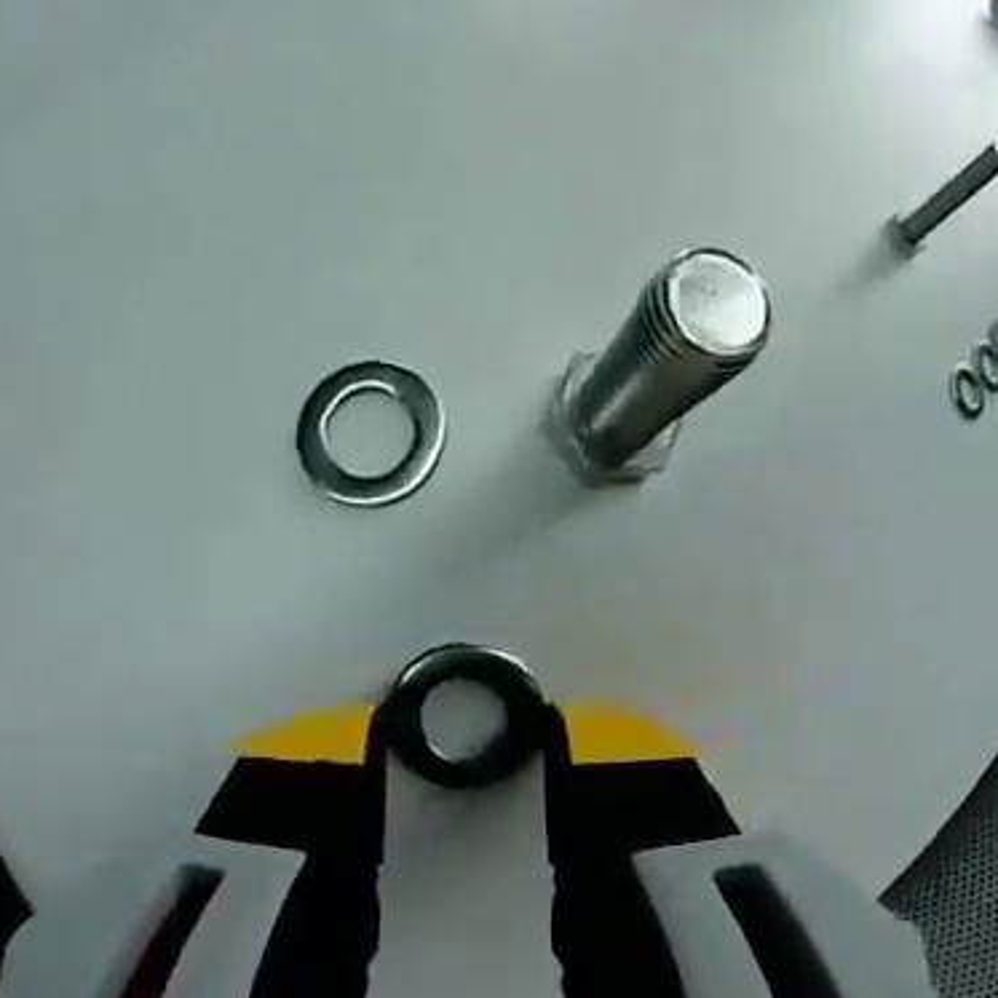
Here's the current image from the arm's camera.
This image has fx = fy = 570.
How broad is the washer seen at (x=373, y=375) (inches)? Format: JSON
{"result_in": 1.4}
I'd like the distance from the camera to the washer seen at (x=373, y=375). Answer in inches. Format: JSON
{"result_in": 5.5}
